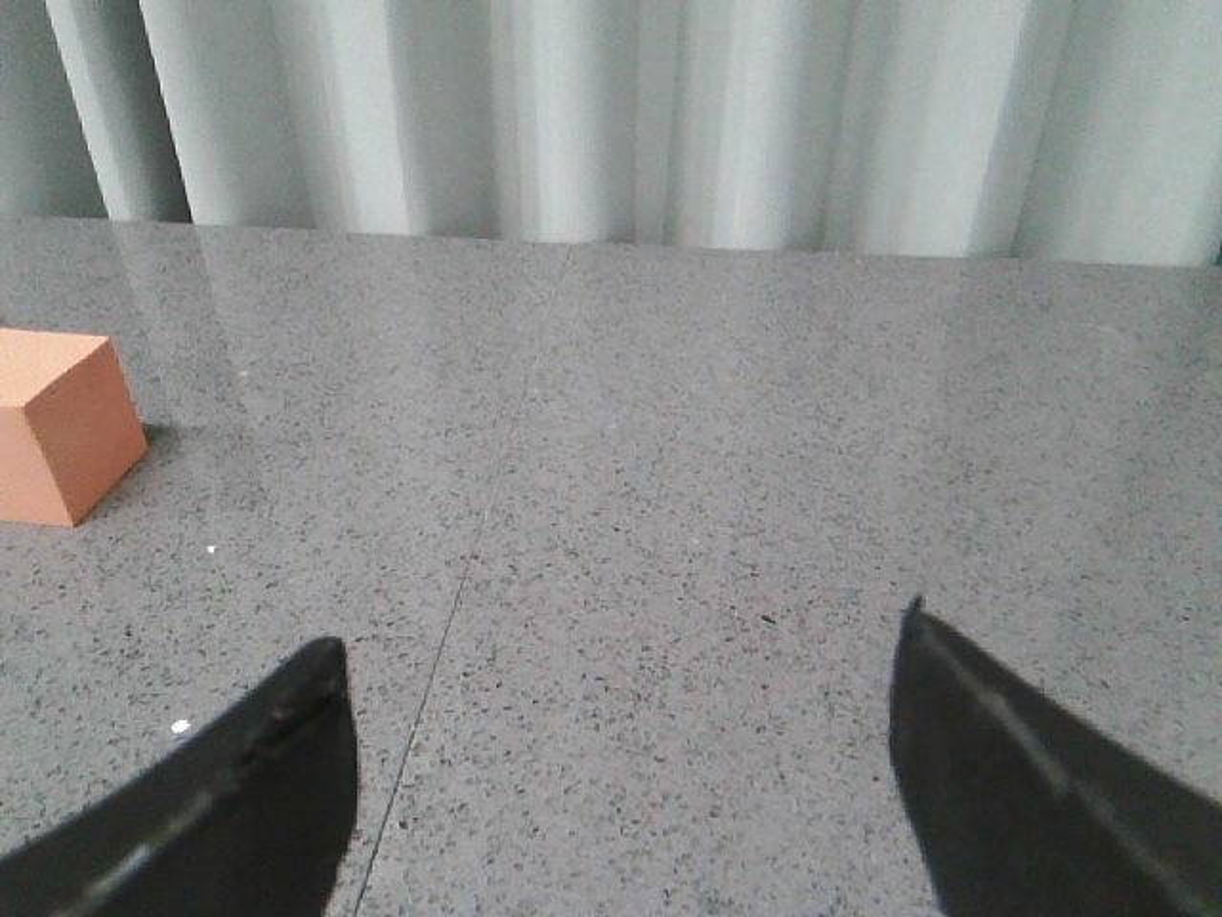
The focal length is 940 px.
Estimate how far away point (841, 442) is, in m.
0.47
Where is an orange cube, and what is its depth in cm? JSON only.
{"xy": [69, 425], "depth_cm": 39.9}
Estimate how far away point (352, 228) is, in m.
0.70
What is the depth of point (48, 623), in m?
0.36
